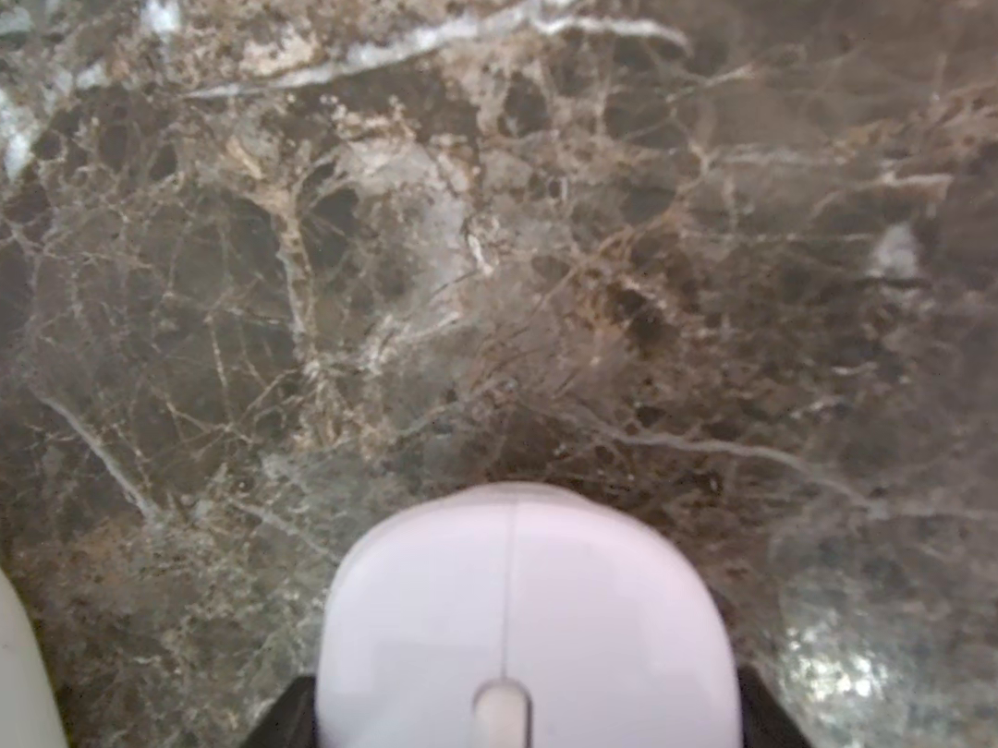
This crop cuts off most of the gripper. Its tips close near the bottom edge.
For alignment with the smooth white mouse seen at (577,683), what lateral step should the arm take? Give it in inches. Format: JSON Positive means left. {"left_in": -0.3}
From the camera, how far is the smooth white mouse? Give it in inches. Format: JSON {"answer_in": 3.0}
